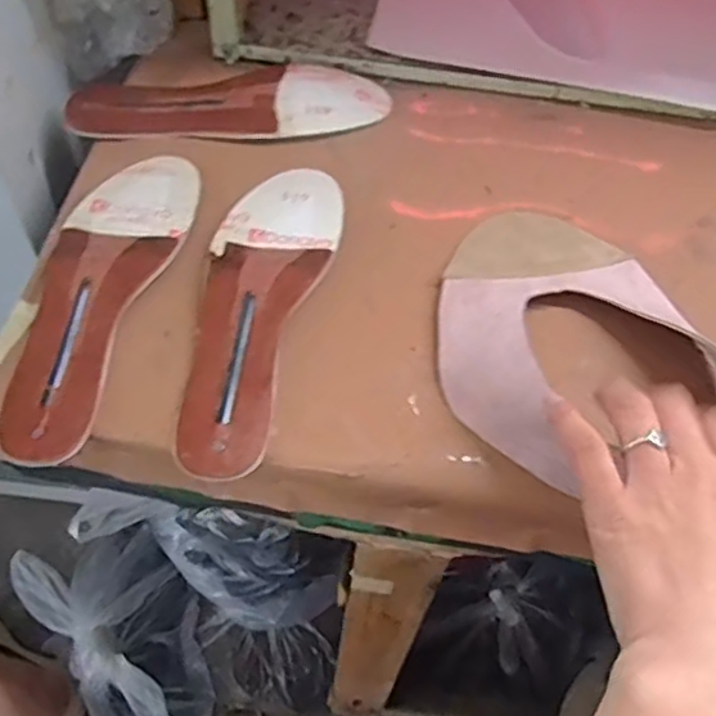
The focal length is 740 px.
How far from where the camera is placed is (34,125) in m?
0.555

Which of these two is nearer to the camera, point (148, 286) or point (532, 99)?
point (148, 286)

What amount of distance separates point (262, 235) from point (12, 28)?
229 mm

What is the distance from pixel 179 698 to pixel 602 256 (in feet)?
2.430

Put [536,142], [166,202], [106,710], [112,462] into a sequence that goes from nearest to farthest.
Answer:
[112,462]
[166,202]
[536,142]
[106,710]

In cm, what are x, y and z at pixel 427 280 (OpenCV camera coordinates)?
(4.4, -4.9, 47.8)

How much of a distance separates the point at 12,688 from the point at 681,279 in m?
0.825

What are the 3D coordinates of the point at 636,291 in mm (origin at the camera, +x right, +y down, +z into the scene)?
(177, -42, 477)

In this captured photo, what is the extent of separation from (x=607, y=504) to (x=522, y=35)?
0.442 metres

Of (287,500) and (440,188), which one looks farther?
(440,188)

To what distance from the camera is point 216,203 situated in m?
0.496

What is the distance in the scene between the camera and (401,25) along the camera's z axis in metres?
0.598

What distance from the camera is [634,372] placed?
1.492ft

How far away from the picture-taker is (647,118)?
576 mm

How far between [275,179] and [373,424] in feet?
0.630

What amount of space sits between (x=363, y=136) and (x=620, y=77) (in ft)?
0.693

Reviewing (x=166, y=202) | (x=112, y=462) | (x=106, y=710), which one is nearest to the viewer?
(x=112, y=462)

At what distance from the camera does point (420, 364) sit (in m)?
0.448

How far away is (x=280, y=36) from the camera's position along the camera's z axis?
0.591 meters

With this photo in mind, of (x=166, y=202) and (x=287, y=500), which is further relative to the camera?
(x=166, y=202)

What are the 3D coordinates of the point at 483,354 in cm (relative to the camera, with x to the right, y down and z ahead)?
(7.2, -0.2, 42.7)

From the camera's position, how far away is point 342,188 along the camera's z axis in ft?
1.706

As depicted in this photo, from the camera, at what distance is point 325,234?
19.07 inches
